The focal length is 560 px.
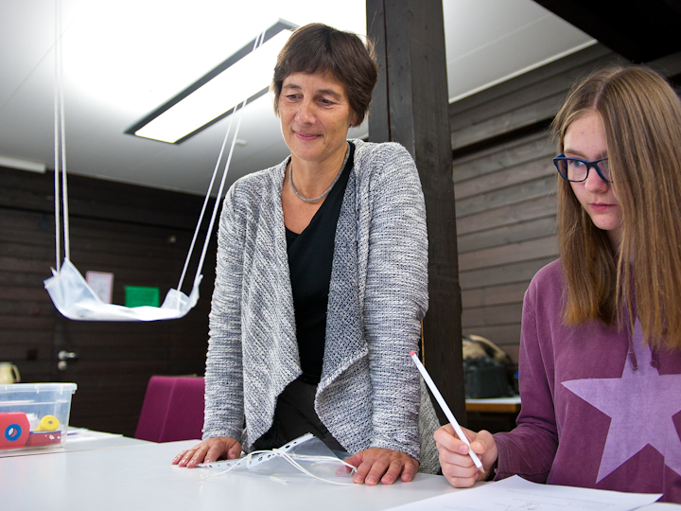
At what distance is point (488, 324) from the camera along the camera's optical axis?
3.64m

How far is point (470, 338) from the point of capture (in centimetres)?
317

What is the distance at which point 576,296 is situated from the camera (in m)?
0.87

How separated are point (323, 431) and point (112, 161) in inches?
185

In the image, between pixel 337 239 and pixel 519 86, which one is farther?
pixel 519 86

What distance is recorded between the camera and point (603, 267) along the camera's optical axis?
894 millimetres

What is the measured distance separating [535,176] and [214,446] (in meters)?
2.98

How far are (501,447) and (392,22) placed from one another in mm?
1246

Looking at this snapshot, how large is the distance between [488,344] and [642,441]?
2.48m

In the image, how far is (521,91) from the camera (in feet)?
11.7

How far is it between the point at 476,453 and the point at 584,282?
0.33 metres

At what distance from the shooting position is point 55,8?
290 centimetres

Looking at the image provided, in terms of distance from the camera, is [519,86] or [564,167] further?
[519,86]

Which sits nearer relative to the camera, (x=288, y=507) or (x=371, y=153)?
(x=288, y=507)

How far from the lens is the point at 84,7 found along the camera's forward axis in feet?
9.47

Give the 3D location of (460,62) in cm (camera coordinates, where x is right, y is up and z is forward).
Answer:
(75, 120, 347)

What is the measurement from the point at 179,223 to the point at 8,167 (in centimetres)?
167

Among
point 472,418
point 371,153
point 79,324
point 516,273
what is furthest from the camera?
point 79,324

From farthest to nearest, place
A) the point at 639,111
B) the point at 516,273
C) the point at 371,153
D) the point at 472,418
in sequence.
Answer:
the point at 516,273, the point at 472,418, the point at 371,153, the point at 639,111

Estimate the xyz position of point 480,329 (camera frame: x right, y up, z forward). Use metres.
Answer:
(0.93, -0.49, 3.68)

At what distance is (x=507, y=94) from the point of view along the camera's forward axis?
3.65 m

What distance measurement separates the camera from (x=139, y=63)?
11.1ft

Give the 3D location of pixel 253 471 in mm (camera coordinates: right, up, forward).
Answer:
(-141, -350, 913)
